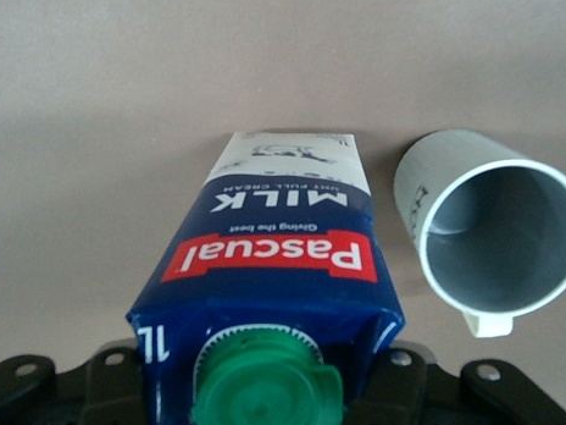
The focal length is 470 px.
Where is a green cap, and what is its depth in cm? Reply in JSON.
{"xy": [265, 388], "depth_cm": 10.2}
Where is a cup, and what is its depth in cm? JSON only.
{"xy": [498, 222], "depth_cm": 31.0}
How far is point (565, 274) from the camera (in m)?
0.23
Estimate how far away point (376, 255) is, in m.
0.13
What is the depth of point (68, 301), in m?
0.35
